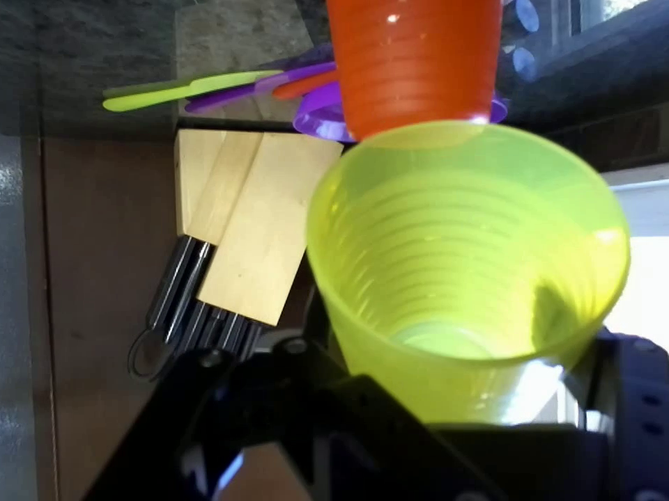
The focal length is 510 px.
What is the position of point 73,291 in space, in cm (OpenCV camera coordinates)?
(-31.4, 5.0, 62.2)

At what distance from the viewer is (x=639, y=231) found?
0.599 metres

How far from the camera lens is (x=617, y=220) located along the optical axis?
0.123 m

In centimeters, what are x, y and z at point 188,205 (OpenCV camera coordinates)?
(-15.5, -4.8, 54.7)

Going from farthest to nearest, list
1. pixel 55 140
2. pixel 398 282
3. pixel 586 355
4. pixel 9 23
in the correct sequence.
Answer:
pixel 55 140 > pixel 9 23 > pixel 398 282 > pixel 586 355

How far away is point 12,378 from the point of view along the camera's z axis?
0.621 meters

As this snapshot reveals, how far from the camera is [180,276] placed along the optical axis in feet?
1.810

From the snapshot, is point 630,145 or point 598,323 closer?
point 598,323

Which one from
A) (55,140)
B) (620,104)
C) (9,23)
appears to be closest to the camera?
(9,23)

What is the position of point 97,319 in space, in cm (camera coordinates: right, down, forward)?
(-28.9, 8.5, 62.8)

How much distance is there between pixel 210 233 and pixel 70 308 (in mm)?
217

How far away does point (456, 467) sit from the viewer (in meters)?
0.074

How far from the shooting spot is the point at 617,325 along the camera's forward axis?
68.3cm

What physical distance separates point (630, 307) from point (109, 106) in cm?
65.2

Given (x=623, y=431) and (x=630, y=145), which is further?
(x=630, y=145)

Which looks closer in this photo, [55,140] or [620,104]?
[620,104]

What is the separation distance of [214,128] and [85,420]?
38.9cm

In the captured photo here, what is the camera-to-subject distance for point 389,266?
182mm

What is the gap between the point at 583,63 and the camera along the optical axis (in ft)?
1.273

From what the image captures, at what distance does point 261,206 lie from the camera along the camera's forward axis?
56.7 cm

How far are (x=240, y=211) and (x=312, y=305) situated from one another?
17.03 inches

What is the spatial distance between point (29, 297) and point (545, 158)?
64.1cm

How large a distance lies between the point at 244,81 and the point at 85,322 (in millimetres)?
393
